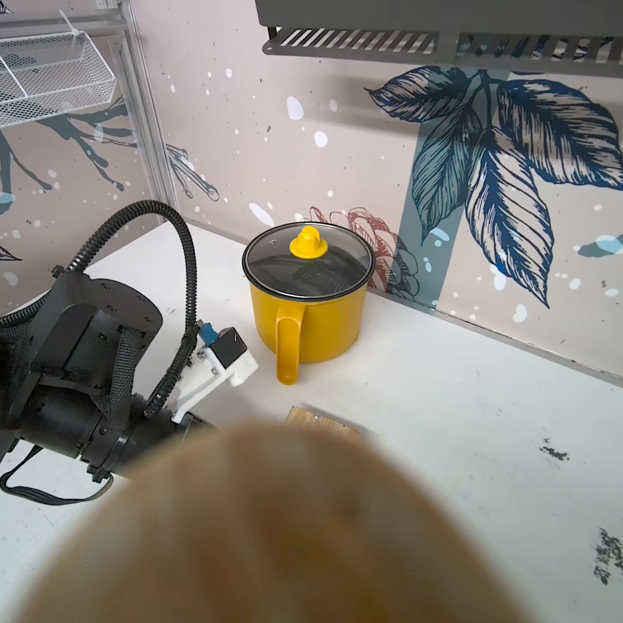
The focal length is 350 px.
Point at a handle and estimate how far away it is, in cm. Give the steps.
Pixel: (291, 310)
Edges: (282, 382), (292, 301)
Size in the image = √((292 - 282)² + (382 - 301)²) = 82 px
True size ≈ 9.8 cm
Depth = focal length · true size / size in the image = 350 · 9.8 / 82 = 41.8 cm
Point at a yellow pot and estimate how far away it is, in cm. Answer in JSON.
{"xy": [308, 262], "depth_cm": 43.7}
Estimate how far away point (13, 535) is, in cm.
35.0
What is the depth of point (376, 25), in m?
0.302
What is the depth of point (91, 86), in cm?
58.3
